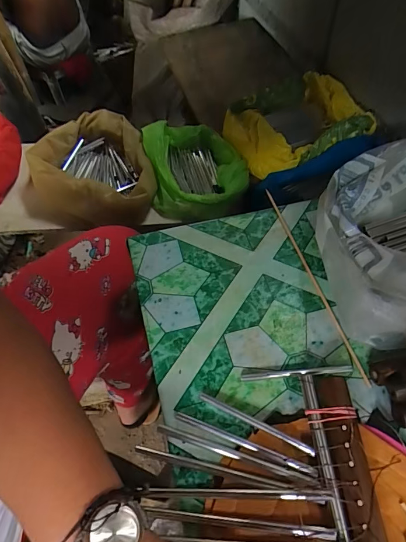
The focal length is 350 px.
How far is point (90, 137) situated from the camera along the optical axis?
0.717 m

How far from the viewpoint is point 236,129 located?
680 millimetres

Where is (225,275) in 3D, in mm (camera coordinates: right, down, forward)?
(24, 5, 370)

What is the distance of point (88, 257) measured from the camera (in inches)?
17.74

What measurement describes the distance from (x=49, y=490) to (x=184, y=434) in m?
0.105

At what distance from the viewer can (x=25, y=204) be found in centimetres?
62.4

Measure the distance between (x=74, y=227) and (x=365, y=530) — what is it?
0.544 metres

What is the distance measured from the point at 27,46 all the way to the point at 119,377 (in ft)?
5.974

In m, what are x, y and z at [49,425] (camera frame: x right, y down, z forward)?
(-0.101, 0.101, 0.232)

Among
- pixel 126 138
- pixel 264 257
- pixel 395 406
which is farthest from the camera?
pixel 126 138

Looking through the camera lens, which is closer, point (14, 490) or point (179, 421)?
point (14, 490)

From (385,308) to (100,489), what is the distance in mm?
231

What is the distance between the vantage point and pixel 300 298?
13.87 inches

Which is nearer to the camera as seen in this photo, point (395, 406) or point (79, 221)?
point (395, 406)

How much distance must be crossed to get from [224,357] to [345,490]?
13.2cm

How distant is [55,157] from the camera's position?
0.671 meters

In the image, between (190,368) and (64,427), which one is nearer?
(64,427)

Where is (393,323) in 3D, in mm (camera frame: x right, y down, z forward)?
(145, 40, 268)

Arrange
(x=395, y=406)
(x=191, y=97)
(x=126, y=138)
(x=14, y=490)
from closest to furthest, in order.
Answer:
(x=14, y=490)
(x=395, y=406)
(x=126, y=138)
(x=191, y=97)

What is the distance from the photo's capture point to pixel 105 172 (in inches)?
26.68

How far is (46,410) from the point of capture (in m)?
0.239

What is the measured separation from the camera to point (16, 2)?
5.732 ft

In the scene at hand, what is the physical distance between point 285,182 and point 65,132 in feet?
1.361
